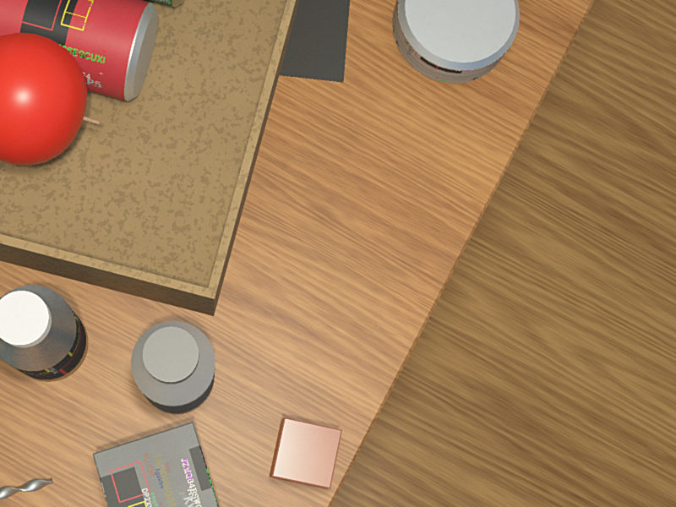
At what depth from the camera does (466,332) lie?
1.65 metres

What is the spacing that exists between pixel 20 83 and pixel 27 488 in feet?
0.84

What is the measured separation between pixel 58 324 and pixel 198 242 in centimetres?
14.1

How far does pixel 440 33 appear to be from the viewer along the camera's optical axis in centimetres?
80.2

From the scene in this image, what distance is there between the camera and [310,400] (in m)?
0.78

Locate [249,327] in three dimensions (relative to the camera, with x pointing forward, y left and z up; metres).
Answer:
(0.785, 0.059, -0.049)

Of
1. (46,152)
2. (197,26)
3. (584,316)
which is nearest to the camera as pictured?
(46,152)

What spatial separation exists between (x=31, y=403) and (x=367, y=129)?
291mm

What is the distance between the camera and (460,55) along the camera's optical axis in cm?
80.1

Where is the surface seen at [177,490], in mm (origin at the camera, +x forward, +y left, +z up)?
(713, 97, -143)

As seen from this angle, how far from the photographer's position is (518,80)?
83.9 centimetres

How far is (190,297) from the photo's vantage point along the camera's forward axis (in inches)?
28.58

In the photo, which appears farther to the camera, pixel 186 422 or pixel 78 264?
pixel 186 422

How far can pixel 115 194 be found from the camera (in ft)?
2.59

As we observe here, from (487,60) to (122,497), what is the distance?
37.4 centimetres

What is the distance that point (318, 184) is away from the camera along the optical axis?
809 mm

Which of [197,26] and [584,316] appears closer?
[197,26]

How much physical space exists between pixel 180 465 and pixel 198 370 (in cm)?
8.8

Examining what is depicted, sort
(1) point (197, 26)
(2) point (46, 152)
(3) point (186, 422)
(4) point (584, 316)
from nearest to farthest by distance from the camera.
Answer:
(2) point (46, 152) < (3) point (186, 422) < (1) point (197, 26) < (4) point (584, 316)

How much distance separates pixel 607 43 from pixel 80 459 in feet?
4.06

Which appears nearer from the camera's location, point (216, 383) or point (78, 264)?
point (78, 264)

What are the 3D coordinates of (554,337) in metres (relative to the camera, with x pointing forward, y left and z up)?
(1.666, -0.306, -0.119)

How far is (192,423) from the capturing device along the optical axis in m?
0.72
